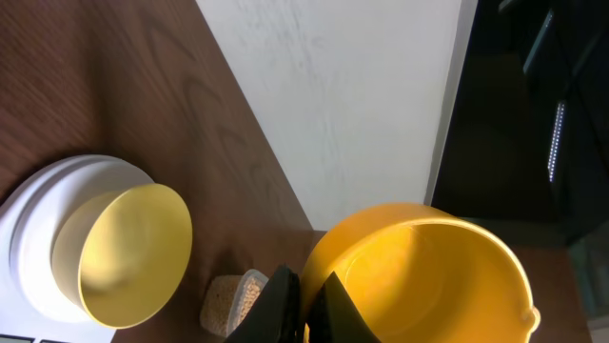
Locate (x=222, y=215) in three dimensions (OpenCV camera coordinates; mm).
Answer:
(-146, 76, 532)

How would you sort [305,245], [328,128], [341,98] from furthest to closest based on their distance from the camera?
[305,245], [328,128], [341,98]

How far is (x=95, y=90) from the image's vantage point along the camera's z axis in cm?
29.7

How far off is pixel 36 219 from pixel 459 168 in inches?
34.75

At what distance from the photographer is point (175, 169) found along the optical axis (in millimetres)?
412

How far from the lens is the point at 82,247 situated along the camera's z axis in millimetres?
209

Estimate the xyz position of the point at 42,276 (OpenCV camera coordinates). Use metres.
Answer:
(-0.197, 0.078, 0.227)

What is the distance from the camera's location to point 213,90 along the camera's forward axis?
487 mm

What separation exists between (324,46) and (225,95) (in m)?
0.184

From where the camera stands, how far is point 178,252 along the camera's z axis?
0.312 m

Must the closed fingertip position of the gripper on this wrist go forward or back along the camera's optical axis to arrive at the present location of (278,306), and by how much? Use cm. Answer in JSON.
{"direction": "back", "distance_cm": 2.9}

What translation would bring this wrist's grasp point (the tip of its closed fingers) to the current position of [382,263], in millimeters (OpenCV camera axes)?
(32, 4, 32)

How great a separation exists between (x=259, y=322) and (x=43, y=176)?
26.6cm

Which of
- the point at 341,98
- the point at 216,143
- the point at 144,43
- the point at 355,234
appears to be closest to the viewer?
the point at 355,234

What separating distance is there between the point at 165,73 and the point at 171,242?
210 millimetres

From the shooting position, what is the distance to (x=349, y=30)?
43.4 centimetres

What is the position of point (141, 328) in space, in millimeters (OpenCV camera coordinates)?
(-200, 188, 369)

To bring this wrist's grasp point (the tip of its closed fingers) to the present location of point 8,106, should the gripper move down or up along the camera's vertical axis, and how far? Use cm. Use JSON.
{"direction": "up", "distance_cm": 8.3}

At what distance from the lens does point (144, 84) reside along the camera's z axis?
0.353 m

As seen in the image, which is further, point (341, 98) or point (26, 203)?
point (341, 98)

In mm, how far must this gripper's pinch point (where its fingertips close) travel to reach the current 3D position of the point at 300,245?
907

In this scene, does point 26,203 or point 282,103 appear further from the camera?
point 282,103

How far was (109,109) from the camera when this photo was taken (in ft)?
1.025

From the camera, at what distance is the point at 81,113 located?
0.934ft

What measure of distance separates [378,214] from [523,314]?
0.215 feet

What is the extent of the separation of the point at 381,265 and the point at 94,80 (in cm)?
31.6

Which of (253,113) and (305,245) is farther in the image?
(305,245)
